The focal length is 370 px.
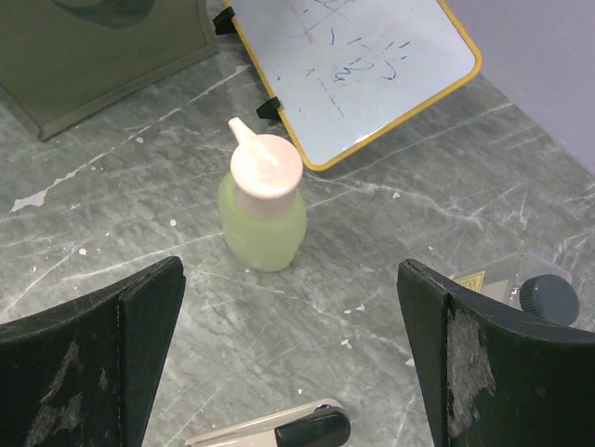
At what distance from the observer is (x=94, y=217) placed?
393 mm

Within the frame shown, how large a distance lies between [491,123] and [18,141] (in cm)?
60.3

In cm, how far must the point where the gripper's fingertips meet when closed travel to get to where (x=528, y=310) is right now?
19.0

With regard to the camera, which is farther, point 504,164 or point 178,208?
point 504,164

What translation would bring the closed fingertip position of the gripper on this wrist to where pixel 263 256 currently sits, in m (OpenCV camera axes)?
(-0.034, 0.016, 0.185)

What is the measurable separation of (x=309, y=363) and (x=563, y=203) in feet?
1.324

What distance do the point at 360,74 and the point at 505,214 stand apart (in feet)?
0.852

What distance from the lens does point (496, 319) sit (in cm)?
8.3

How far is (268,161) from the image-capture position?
9.53 inches

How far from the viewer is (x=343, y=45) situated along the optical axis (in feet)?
1.366

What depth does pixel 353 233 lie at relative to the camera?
432 millimetres

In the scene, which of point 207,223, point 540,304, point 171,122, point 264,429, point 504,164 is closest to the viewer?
point 540,304

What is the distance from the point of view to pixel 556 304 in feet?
0.798

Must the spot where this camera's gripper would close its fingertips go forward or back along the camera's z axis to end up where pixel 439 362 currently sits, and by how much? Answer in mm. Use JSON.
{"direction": "back", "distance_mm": 43}

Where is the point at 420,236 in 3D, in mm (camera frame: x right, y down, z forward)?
(141, 18, 444)

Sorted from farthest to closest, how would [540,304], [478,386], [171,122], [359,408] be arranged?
[171,122], [359,408], [540,304], [478,386]

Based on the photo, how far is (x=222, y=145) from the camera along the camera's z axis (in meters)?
0.444

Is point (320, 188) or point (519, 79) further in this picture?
point (519, 79)

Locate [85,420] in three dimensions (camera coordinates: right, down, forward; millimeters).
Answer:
(-49, 44, 81)

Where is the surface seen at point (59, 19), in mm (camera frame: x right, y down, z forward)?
(-229, -188, 337)

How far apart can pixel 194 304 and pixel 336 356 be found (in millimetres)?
157

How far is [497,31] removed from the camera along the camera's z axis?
1.623ft

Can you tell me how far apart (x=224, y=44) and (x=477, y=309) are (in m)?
0.505

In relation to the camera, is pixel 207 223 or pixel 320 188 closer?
pixel 207 223

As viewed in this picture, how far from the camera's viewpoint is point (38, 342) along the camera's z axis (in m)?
0.066

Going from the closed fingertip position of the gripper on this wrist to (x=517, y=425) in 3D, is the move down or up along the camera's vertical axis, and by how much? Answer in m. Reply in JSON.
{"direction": "down", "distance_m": 0.024}

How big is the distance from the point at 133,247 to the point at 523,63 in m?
0.551
